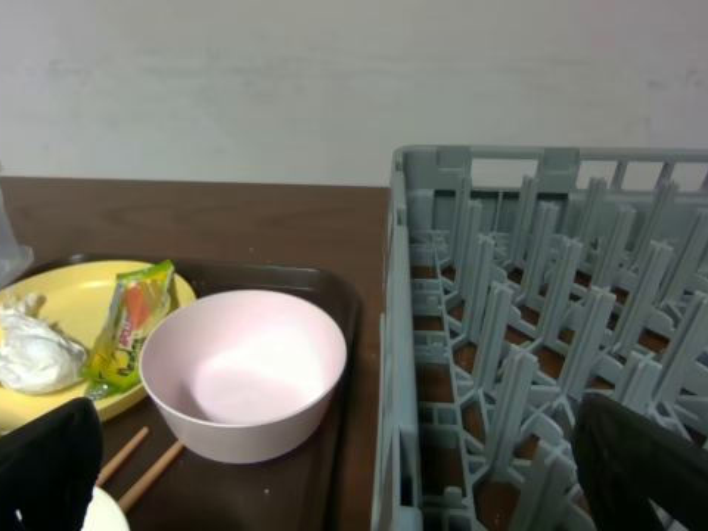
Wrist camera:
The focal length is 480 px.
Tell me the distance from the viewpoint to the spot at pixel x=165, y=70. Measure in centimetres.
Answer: 54.8 centimetres.
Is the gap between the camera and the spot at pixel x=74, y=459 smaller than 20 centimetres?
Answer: Yes.
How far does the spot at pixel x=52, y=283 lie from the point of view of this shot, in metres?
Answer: 0.387 metres.
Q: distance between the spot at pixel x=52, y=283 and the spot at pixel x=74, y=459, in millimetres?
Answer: 365 millimetres.
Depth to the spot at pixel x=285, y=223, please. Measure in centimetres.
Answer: 51.8 centimetres.
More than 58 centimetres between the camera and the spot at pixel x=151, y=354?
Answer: No.
